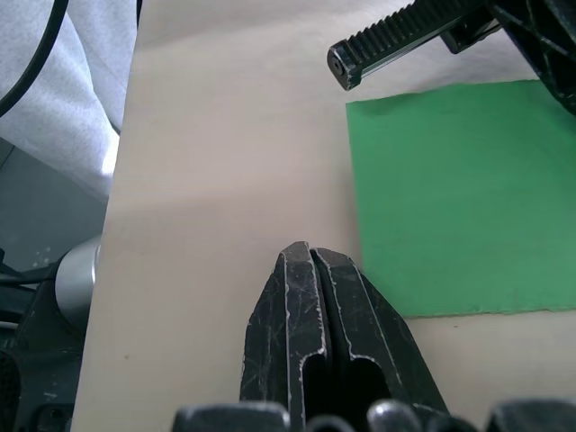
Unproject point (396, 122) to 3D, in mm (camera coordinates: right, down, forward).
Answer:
(35, -30, 115)

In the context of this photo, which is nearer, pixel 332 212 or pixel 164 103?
pixel 332 212

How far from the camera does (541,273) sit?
0.281ft

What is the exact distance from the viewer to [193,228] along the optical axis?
12.0 centimetres

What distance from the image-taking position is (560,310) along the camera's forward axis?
8.4 cm

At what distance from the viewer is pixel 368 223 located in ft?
0.33

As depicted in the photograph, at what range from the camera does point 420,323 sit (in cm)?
8.7

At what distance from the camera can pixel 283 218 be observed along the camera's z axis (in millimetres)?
115

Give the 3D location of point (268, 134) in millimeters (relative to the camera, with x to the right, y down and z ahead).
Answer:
(-8, -30, 135)

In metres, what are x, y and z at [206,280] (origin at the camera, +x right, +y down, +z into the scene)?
(-0.025, 0.021, 0.109)

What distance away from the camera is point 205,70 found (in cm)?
16.6

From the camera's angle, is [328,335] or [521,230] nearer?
[328,335]

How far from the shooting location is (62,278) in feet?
0.94

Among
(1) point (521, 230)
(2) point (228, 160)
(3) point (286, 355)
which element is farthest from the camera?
(2) point (228, 160)

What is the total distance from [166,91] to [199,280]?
9.9cm

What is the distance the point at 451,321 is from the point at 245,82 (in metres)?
0.12

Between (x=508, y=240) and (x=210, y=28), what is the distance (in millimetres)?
170

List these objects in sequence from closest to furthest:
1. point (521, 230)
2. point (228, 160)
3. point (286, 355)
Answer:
point (286, 355)
point (521, 230)
point (228, 160)

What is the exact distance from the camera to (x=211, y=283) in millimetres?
108

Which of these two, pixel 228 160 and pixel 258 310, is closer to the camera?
pixel 258 310

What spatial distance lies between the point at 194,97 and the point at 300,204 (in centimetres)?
7.9

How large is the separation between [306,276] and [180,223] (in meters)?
0.07
